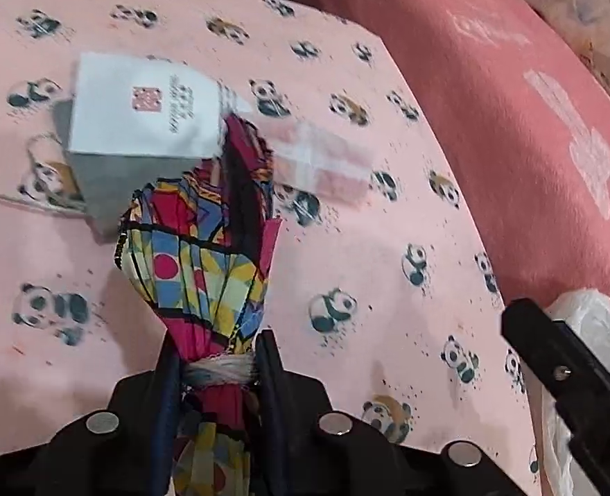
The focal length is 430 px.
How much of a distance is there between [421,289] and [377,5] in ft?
1.432

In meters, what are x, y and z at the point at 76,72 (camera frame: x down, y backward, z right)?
(-0.112, -0.224, -0.140)

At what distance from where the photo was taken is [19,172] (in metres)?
0.182

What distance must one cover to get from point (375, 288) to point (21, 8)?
32.0 cm

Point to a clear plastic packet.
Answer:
[321, 158]

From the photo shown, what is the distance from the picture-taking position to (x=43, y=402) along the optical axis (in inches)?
5.82

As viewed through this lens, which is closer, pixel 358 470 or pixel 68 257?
pixel 358 470

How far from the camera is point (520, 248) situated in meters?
0.482

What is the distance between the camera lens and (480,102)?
1.534 ft

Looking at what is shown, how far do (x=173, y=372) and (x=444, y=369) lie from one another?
21.3 centimetres

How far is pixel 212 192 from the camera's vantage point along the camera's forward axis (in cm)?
13.8

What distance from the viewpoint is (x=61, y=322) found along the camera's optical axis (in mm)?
166

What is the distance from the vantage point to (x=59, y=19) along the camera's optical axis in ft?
0.777

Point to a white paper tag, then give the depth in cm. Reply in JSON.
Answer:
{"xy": [143, 113], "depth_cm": 21.6}

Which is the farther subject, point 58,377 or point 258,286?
point 58,377

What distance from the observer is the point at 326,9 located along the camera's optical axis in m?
0.600

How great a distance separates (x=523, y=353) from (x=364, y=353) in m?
0.106

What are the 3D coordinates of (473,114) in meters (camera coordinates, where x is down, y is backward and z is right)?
(-0.158, -0.480, 0.214)

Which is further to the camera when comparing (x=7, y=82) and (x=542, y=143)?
(x=542, y=143)
